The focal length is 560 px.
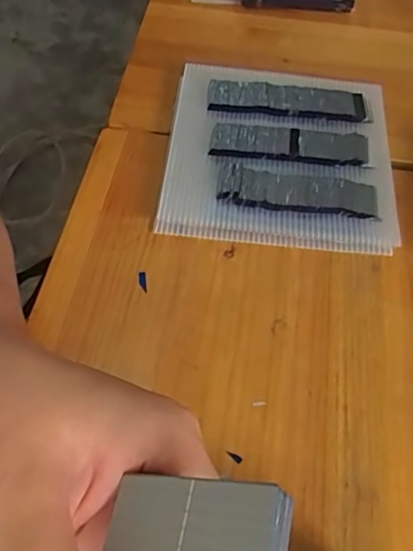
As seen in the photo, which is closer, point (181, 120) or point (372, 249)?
point (372, 249)

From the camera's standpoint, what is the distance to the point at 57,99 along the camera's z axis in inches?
63.22

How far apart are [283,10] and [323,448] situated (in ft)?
1.312

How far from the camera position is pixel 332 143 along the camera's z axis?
15.49 inches

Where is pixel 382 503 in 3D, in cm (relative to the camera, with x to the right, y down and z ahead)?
(8.9, 11.3, 28.6)

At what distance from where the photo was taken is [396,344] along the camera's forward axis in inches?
12.99

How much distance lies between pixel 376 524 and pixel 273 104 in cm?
28.4

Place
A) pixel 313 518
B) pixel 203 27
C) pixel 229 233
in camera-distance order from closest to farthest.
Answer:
pixel 313 518, pixel 229 233, pixel 203 27

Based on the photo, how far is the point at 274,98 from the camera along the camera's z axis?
16.23 inches

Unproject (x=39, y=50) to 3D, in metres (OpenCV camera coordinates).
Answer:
(-0.520, -0.705, 1.711)

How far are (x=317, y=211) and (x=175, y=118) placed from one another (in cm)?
13.5

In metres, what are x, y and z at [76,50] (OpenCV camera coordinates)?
(-0.418, -0.725, 1.756)

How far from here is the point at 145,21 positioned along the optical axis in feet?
1.641

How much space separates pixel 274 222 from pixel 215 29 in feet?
0.749

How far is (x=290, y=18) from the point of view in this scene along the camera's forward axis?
0.506 m

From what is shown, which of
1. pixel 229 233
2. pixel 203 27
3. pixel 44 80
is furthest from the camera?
pixel 44 80

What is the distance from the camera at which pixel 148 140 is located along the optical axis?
417 millimetres

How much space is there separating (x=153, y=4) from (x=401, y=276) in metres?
0.352

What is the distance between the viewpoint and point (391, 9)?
1.698 feet

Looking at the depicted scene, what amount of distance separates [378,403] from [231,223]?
13.9 cm

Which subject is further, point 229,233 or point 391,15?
point 391,15

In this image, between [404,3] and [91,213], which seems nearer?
[91,213]

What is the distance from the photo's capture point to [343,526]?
282mm
